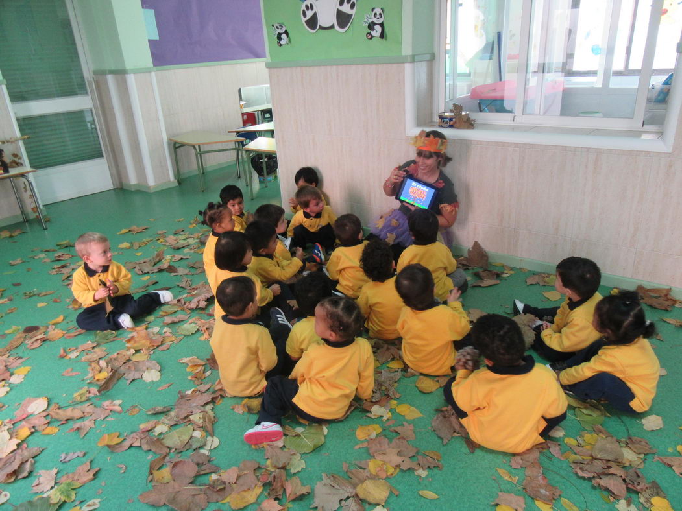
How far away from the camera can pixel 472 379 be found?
2320 millimetres

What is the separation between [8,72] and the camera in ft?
19.9

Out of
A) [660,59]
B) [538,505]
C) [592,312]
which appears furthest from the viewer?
[660,59]

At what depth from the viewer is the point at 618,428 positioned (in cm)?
246

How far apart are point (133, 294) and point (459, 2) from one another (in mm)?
3852

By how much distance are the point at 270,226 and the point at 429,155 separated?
1.46 m

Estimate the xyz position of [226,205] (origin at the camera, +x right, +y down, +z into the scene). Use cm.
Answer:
(-102, -45, 428)

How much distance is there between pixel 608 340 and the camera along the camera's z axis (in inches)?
93.4

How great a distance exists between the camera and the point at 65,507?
2.24m

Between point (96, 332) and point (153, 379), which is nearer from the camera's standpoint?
point (153, 379)

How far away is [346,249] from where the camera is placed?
11.6 feet

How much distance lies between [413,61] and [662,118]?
1994 mm

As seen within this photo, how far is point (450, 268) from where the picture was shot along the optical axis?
355cm

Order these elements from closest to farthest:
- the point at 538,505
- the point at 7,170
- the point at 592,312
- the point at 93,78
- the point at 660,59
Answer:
1. the point at 538,505
2. the point at 592,312
3. the point at 660,59
4. the point at 7,170
5. the point at 93,78

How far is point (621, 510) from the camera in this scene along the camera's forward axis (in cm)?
204

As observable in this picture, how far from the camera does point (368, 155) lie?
471 centimetres

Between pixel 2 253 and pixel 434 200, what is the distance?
4.66 meters

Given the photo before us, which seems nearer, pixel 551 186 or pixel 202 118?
pixel 551 186

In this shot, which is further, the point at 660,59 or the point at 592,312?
the point at 660,59

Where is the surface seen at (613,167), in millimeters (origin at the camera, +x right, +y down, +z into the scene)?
(1985, -640, 3482)

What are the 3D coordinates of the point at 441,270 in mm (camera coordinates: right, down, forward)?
(723, 105, 3438)

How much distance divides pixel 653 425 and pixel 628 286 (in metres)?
1.48

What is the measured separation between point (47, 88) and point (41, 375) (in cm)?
493
